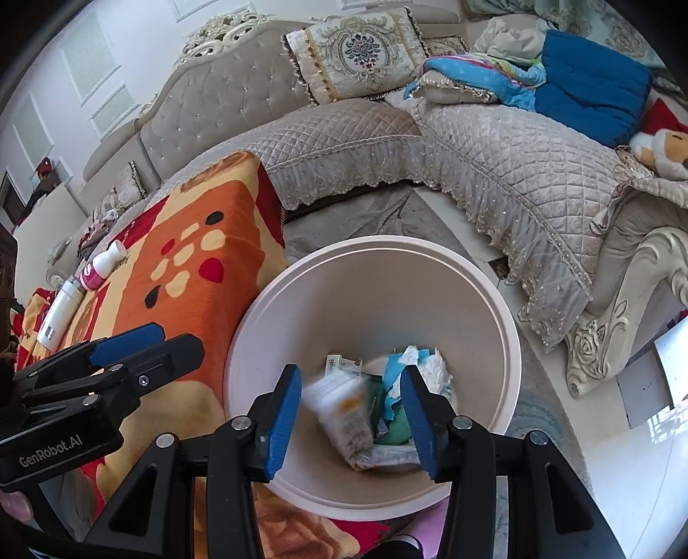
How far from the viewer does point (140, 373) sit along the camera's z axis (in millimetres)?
83

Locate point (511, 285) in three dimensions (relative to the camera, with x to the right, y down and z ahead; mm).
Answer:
(451, -55, 625)

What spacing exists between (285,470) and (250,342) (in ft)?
0.431

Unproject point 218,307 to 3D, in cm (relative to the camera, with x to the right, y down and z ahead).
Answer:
(-11.0, 0.2, 21.1)

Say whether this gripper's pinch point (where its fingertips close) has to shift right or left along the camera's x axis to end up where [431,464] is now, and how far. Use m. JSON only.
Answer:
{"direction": "right", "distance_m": 0.025}

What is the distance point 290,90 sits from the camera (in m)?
1.056

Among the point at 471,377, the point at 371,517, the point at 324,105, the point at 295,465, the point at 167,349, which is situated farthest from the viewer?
the point at 324,105

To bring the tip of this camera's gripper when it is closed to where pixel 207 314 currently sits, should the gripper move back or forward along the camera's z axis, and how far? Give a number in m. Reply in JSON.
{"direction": "forward", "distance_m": 0.064}

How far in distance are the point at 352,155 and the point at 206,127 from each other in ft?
3.154

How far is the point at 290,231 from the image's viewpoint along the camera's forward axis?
3.478ft

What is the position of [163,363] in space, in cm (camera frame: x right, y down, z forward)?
(-8.0, 2.5, 9.4)

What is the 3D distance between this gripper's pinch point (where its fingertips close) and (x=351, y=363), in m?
0.256

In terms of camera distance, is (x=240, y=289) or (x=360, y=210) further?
(x=360, y=210)

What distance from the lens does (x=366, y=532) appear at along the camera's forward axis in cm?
22.1

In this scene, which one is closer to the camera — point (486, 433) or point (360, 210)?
point (486, 433)

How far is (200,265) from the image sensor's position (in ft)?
0.743

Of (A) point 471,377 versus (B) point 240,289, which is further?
(A) point 471,377

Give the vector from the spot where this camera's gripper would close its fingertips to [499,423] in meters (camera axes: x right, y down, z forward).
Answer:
(0.101, 0.042, 0.014)

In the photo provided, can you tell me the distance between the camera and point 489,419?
162 mm

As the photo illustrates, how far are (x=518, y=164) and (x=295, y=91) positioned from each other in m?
1.243

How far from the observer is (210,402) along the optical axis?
0.523 ft

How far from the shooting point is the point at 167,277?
235 mm

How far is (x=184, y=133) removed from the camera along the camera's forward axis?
1105 millimetres

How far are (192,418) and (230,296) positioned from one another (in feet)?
0.409

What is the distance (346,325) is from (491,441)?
309 mm

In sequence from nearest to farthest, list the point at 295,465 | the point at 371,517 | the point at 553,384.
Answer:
the point at 371,517
the point at 295,465
the point at 553,384

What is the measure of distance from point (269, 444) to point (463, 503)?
0.057 m
